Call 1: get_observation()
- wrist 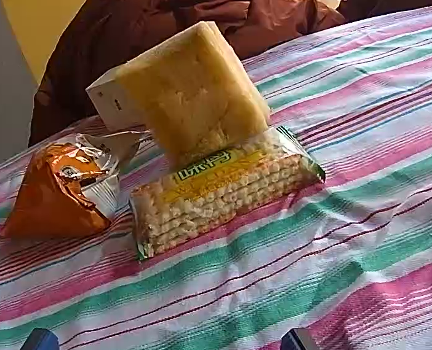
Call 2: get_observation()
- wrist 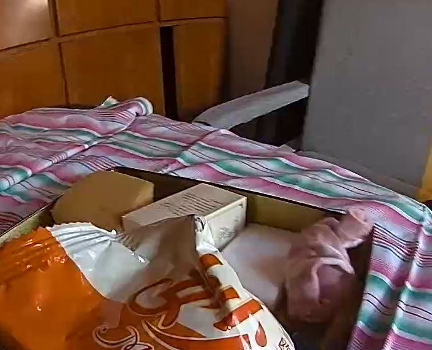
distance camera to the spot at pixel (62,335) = 8.4cm
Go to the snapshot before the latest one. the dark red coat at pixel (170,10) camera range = 37.0cm
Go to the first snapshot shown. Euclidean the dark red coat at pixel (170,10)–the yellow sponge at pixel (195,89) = 20.9cm
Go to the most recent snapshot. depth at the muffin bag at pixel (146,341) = 8.1cm
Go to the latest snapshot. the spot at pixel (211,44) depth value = 141.0cm
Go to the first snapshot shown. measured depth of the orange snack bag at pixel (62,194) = 20.1cm
